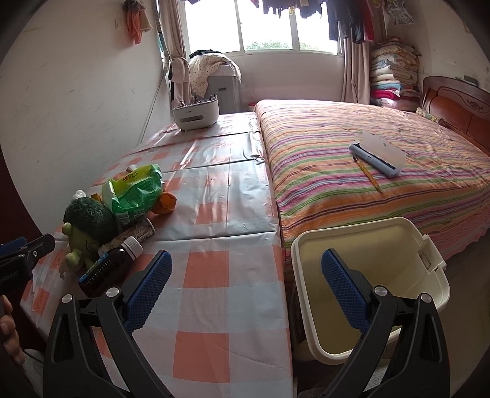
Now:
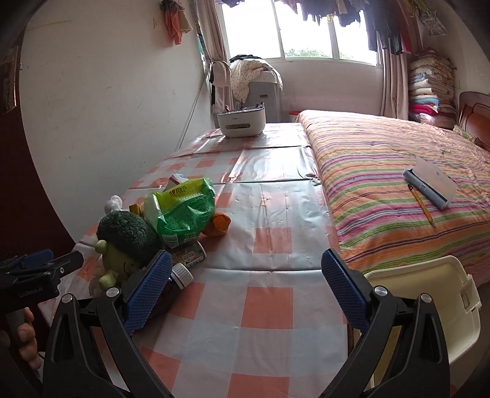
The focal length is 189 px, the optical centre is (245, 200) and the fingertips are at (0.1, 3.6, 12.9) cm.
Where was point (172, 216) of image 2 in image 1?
[125, 198]
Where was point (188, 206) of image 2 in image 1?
[137, 188]
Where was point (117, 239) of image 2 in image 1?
[80, 221]
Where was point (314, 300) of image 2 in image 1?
[249, 260]
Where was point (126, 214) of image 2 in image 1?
[87, 199]
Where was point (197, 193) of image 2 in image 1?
[146, 176]
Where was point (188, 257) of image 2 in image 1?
[138, 232]
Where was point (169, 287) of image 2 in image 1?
[122, 257]
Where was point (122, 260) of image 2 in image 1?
[84, 239]
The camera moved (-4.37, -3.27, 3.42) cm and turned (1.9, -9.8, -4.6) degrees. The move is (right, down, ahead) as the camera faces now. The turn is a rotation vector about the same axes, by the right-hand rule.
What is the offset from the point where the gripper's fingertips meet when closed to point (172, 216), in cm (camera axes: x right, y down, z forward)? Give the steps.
Same point in image 1: (125, 198)
Lens distortion: too large to triangulate
Depth ≈ 26.9 cm
Right of the camera ≈ -11.0 cm
Down from the camera ≈ 2.4 cm
Offset = (right, down, depth) - fingertips = (-11.0, 2.4, 26.9) - (0.1, 3.6, 12.9) = (-11.1, -1.2, 14.0) cm
Between the fingers? no
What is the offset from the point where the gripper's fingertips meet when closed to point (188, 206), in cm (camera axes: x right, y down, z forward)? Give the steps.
Same point in image 1: (137, 188)
Lens distortion: too large to triangulate
Depth ≈ 27.3 cm
Right of the camera ≈ -8.6 cm
Down from the camera ≈ 0.8 cm
Offset = (right, down, depth) - fingertips = (-8.6, 0.8, 27.3) - (0.1, 3.6, 12.9) = (-8.7, -2.8, 14.4) cm
Between the fingers? no
